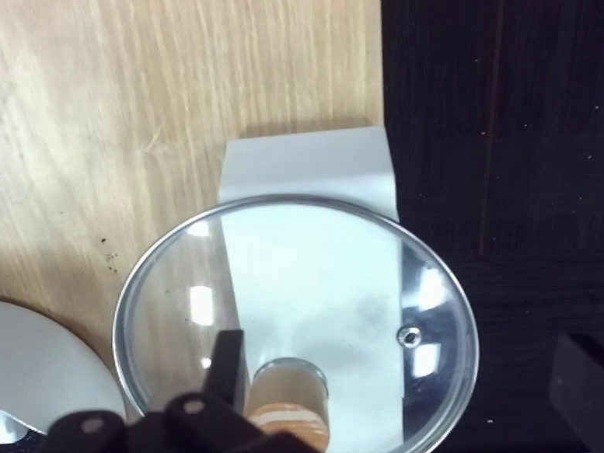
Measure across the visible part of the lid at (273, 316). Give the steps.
Physical size ≈ 16.2 cm
Endpoints: (131, 273), (475, 377)
Size in pixels = √((475 − 131)² + (377 − 273)²) = 359 px
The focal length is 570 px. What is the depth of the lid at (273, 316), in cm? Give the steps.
Distance from the camera = focal length × physical size / size in pixels = 570 × 16.2 / 359 = 25.7 cm
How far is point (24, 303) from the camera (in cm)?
35.0
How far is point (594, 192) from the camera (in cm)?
100.2
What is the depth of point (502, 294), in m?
1.111
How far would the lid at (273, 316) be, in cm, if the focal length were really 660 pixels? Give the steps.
Distance from the camera = focal length × physical size / size in pixels = 660 × 16.2 / 359 = 29.8 cm
